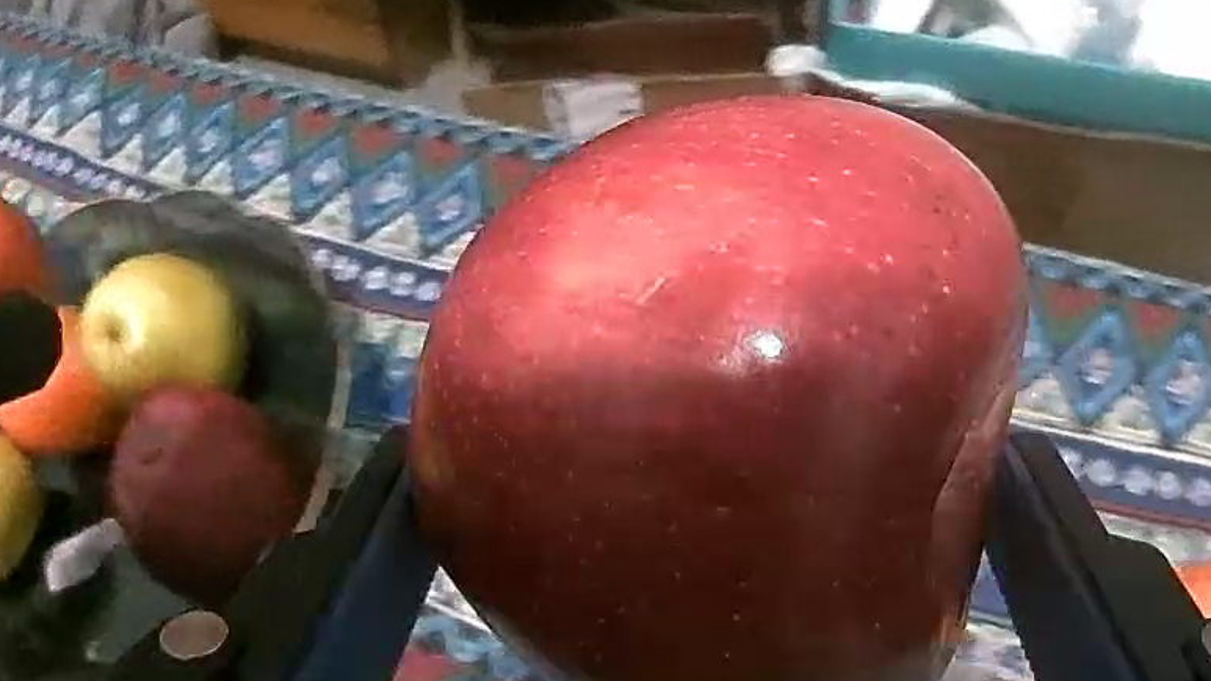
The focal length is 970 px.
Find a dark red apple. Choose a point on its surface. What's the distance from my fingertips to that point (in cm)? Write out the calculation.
Where the fingertips would meet: pixel (722, 468), depth ≈ 12.9 cm
Dark red apple: pixel (716, 379), depth ≈ 8.2 cm
Forward = object depth - fingertip depth = 8.2 - 12.9 = -4.7 cm
Right of the fingertips ≈ -0.1 cm
Down from the fingertips ≈ -2.1 cm
Total distance = sqrt(forward^2 + right^2 + down^2) = sqrt((-4.7)^2 + (-0.1)^2 + (-2.1)^2) = 5.1 cm
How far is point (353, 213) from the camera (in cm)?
40.5
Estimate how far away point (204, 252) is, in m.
0.360
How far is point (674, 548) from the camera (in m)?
0.085
